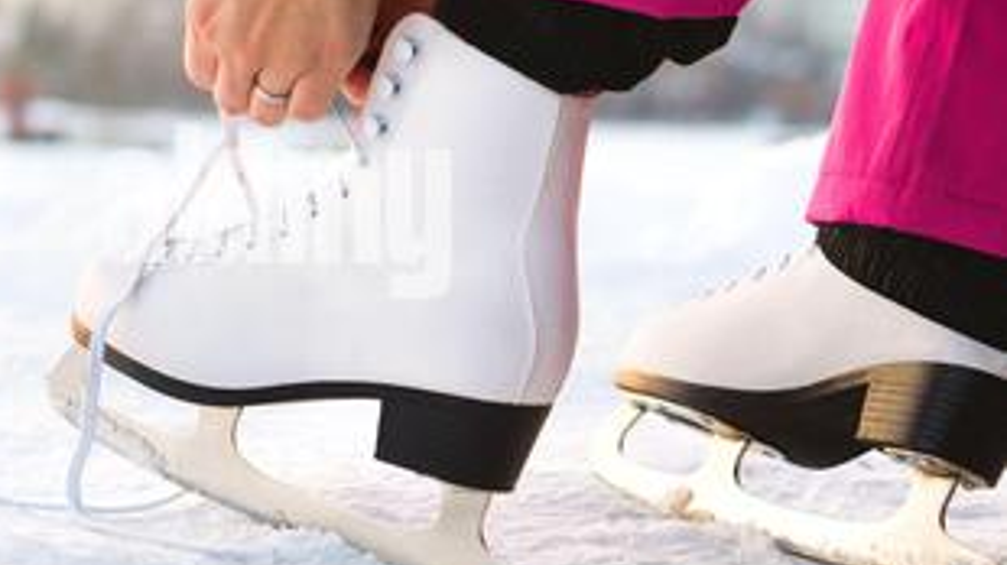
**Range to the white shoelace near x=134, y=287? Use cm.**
156 centimetres

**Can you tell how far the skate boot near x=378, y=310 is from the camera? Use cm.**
147 centimetres

